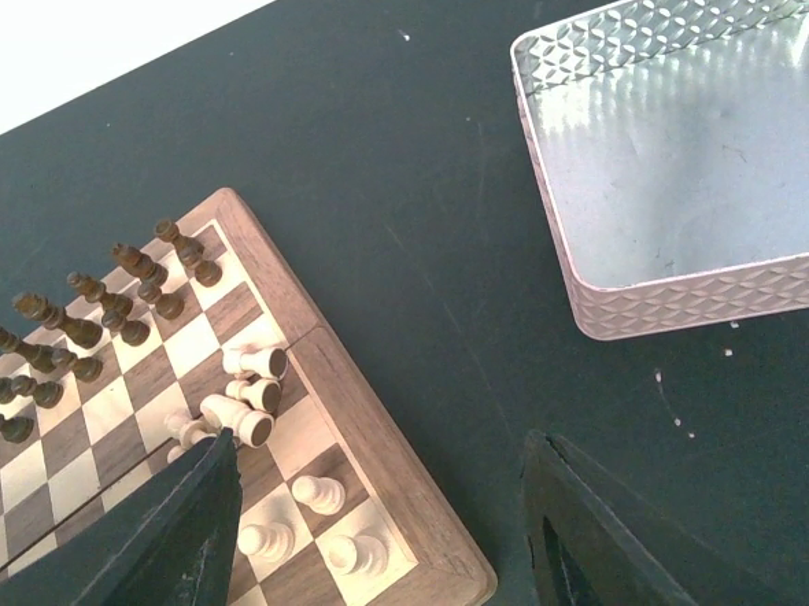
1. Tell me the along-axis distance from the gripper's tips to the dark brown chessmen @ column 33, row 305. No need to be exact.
Roughly 7in.
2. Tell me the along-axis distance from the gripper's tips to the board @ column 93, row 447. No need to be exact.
Roughly 6in.
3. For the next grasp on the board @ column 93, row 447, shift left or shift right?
Left.
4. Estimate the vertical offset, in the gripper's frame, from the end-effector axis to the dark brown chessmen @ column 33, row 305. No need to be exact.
Down by 3in.
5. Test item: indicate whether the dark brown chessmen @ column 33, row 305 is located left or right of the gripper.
Left.
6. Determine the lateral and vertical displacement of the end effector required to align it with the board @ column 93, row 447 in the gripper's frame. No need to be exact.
Left by 6in, down by 6in.
